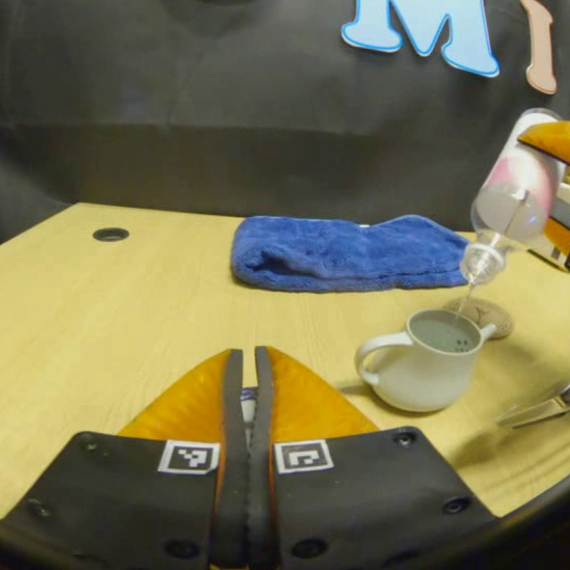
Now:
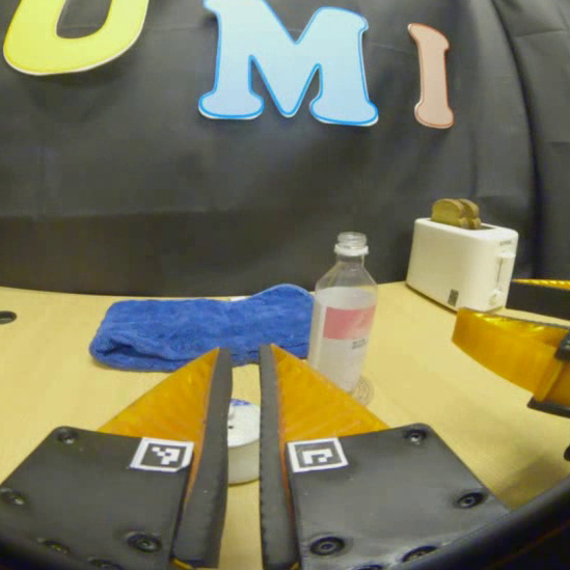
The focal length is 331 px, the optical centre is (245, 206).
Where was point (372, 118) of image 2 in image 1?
[494, 71]
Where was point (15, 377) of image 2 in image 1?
[142, 293]
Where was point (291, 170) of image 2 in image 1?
[423, 108]
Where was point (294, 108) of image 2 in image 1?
[428, 49]
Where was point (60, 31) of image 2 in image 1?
out of view
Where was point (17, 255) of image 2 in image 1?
[129, 171]
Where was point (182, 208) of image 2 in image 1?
[319, 131]
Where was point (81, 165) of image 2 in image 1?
[217, 79]
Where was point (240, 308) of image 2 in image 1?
[377, 233]
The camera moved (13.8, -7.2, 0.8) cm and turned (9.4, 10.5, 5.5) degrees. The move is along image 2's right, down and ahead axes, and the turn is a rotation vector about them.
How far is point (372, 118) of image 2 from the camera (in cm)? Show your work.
In image 1: (494, 71)
Lens distortion: too large to triangulate
Depth by eye ≈ 67.7 cm
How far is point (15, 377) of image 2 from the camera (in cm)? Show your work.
In image 1: (142, 293)
Lens distortion: too large to triangulate
Depth by eye ≈ 30.5 cm
